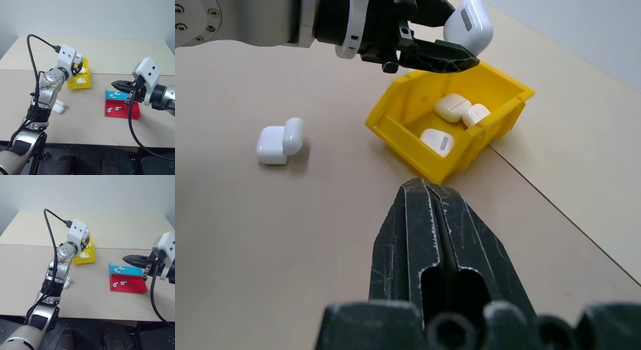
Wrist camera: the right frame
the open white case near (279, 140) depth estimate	31 cm
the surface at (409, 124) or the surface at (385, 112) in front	the surface at (385, 112)
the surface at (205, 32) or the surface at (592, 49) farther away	the surface at (592, 49)
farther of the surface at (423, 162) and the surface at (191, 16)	the surface at (423, 162)
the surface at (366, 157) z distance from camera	33 cm
